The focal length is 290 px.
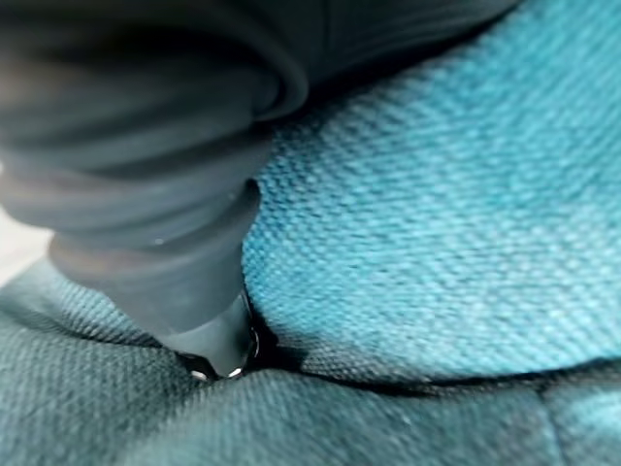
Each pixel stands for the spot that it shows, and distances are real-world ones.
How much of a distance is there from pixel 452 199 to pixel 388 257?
0.061ft

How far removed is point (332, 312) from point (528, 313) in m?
0.042

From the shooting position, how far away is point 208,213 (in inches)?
2.43

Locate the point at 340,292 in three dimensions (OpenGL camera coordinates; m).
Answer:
(0.009, -0.012, -0.073)

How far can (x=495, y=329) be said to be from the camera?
0.066 meters

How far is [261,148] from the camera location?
0.201ft

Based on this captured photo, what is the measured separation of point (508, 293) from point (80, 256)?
91 millimetres

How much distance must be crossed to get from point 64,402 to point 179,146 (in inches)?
2.74

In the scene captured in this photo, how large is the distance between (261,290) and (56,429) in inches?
2.20

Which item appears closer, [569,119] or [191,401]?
[569,119]

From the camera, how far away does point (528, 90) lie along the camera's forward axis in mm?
56

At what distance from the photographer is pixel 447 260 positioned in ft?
0.217

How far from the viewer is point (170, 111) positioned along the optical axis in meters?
0.044

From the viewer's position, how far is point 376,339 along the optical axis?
0.073 meters

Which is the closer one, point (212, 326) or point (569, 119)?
point (569, 119)

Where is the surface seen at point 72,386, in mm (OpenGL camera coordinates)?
(-57, -35, -73)

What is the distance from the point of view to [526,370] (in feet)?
0.218

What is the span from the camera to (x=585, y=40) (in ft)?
0.168

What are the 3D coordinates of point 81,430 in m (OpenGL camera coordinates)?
(-0.051, -0.043, -0.068)

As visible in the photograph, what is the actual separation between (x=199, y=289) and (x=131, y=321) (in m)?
0.024
